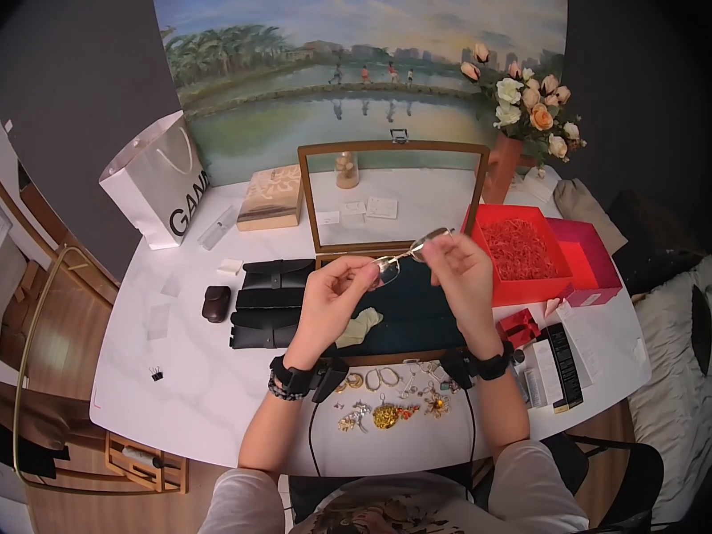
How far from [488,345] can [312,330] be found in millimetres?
213

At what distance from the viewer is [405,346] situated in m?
0.504

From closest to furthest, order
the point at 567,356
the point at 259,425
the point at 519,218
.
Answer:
the point at 259,425 < the point at 567,356 < the point at 519,218

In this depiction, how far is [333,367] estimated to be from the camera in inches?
13.07

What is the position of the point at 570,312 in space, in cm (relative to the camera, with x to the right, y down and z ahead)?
(49.1, 9.5, 47.4)

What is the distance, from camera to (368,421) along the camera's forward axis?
42.4cm

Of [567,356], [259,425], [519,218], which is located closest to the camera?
[259,425]

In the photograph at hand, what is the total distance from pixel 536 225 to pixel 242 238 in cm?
79.4

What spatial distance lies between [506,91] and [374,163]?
48.8cm

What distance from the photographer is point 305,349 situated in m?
0.310

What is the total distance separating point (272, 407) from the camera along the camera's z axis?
1.018 ft

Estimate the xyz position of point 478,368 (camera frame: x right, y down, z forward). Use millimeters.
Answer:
(166, 133, 322)

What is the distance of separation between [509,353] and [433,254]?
0.559ft

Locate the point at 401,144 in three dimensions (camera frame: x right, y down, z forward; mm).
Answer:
(82, -214, 439)

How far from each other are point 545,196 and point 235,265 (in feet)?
3.273

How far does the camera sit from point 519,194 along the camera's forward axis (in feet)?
2.613

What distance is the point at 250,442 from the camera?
0.310 m

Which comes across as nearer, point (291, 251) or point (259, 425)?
point (259, 425)

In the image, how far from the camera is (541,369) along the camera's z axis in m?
0.419

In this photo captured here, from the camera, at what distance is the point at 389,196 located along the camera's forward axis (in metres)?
0.758

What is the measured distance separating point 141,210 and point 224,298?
1.269 feet

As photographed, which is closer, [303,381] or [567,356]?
[303,381]

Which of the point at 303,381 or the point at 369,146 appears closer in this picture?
the point at 303,381
